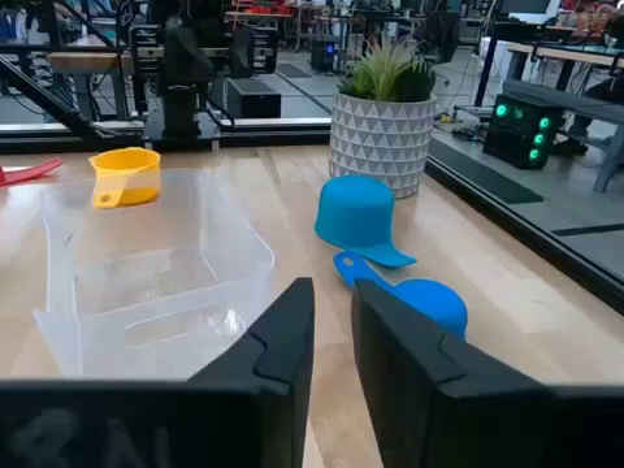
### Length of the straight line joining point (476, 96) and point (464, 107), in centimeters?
about 24cm

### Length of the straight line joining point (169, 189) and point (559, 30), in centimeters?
about 376cm

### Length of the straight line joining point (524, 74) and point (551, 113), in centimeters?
about 60cm

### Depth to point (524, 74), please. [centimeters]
about 356cm

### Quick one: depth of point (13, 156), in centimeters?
about 62cm

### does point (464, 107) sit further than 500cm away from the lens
no

